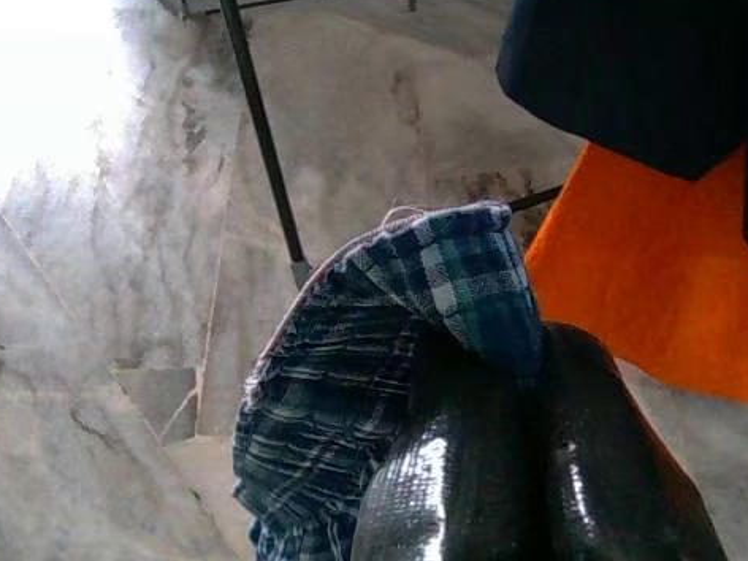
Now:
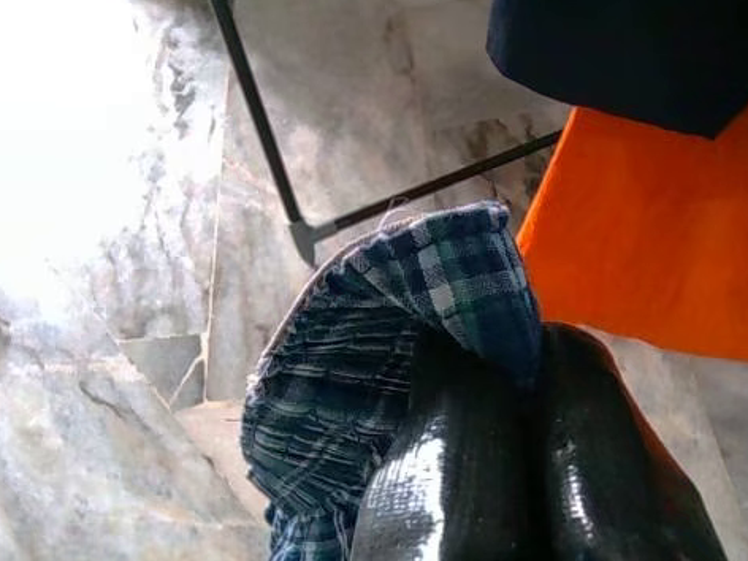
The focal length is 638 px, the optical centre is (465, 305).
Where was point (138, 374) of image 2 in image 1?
[130, 405]
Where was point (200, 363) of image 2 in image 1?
[194, 397]
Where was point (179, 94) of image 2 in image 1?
[191, 131]
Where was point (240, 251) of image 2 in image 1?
[240, 287]
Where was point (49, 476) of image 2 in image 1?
[32, 505]
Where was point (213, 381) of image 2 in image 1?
[205, 415]
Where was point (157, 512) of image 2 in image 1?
[140, 547]
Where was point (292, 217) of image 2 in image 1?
[294, 256]
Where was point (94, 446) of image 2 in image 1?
[80, 475]
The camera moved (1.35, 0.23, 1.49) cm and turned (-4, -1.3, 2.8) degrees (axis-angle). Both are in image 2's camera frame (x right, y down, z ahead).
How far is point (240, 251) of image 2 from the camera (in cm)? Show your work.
In image 1: (240, 287)
Lens distortion: small
With the camera's turn undone = (240, 287) rotated by (4, 1.3, -2.8) degrees = (254, 253)
Disparity in x = 254 - 240 = 14 px
Pixels from centre = 254 - 465 = -211 px
Depth = (focal length · move right - pixels from centre · move ahead) / disparity = (638 · 1.35 - (-211) · 1.49) / 14 = (861.3 - (-314.39)) / 14 = 1175.69 / 14 = 84.0 cm
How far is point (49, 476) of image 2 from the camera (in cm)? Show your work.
In image 1: (32, 505)
Lens distortion: small
With the camera's turn undone = (32, 505) rotated by (4, 1.3, -2.8) degrees = (70, 474)
Disparity in x = 70 - 49 = 21 px
Pixels from centre = 70 - 465 = -395 px
Depth = (focal length · move right - pixels from centre · move ahead) / disparity = (638 · 1.35 - (-395) · 1.49) / 21 = (861.3 - (-588.55)) / 21 = 1449.85 / 21 = 69.0 cm
